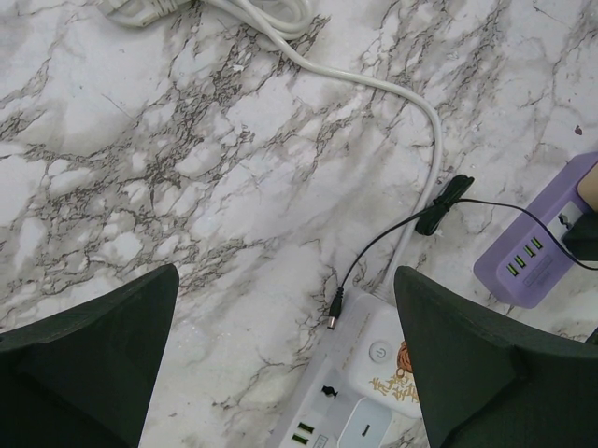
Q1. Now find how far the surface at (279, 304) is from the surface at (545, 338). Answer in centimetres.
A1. About 24.0 cm.

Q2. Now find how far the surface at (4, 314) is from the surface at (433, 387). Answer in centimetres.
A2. About 31.7 cm.

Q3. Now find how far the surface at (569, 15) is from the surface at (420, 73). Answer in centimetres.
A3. About 16.4 cm.

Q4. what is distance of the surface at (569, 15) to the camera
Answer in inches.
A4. It's roughly 13.6 in from the lens.

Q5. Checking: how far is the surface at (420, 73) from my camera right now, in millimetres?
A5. 325 mm from the camera.

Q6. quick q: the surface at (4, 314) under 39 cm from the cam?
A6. yes

